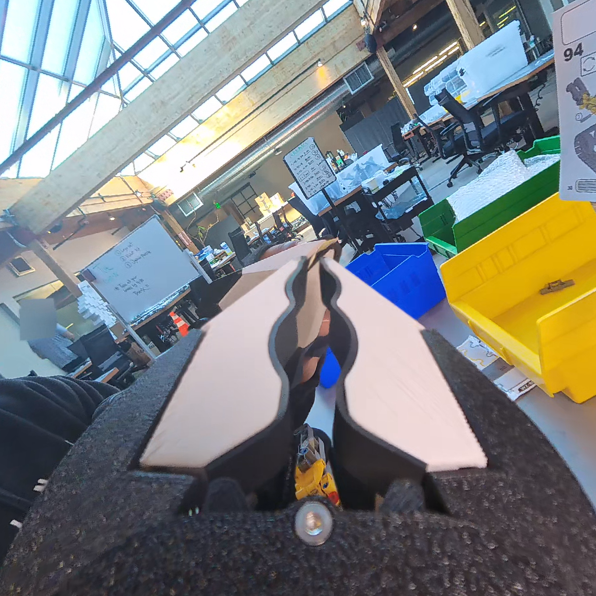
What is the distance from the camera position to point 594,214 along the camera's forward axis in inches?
16.74

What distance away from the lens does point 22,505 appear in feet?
0.992

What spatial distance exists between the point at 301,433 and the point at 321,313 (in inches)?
5.11

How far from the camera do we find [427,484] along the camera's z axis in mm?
60

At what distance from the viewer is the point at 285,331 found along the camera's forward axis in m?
0.101

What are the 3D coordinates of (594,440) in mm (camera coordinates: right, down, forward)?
(232, 111, 263)

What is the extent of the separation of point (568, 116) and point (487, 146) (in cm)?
338.6

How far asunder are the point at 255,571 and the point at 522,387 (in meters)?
0.382

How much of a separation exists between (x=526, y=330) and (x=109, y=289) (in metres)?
3.409

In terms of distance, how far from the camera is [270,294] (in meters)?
0.111

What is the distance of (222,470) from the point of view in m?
0.064

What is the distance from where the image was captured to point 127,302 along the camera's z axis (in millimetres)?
3251

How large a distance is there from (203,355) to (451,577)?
0.065 m

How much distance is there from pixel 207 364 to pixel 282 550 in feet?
0.148

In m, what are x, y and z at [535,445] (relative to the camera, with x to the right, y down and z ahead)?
(0.045, 0.028, 0.065)

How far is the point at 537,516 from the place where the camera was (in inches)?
2.14

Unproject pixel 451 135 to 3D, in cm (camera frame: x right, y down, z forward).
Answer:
(183.7, -194.0, 407.3)

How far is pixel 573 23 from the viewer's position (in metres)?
0.215
